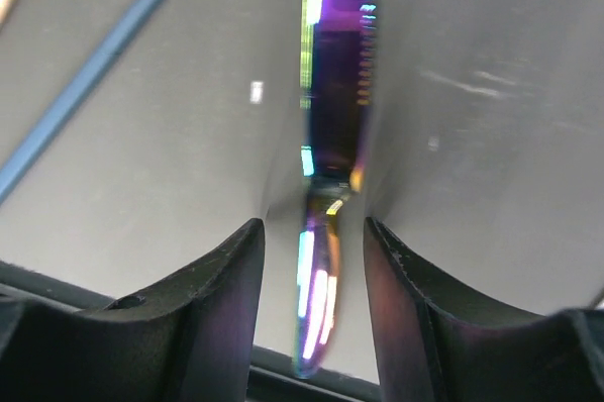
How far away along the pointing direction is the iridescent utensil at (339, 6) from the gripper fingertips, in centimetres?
About 3.2 cm, forward only.
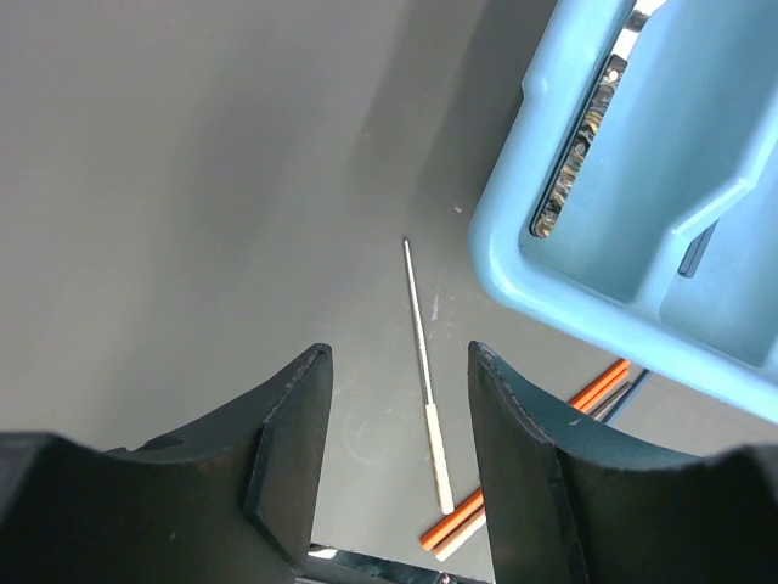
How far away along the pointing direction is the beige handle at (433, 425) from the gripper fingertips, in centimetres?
About 5.0 cm, forward only.
